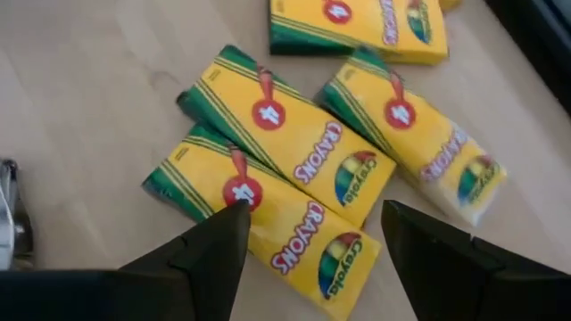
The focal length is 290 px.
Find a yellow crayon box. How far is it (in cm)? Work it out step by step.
Position in the image: (241, 99)
Edges: (202, 75), (379, 193)
Size in pixels = sqrt((379 - 202)**2 + (193 - 75)**2) = 213 px
Actual size ~ 9.5 cm
Depth = focal length * actual size / size in pixels = 290 * 9.5 / 213 = 12.9 cm
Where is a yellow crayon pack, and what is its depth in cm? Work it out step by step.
Position in the image: (314, 249)
Edges: (171, 153), (363, 285)
Size in pixels = sqrt((363 - 171)**2 + (285 - 153)**2) = 233 px
Actual size ~ 9.6 cm
Depth = focal length * actual size / size in pixels = 290 * 9.6 / 233 = 11.9 cm
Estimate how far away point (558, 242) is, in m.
0.154
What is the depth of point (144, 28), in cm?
14.1
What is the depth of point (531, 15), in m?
0.172
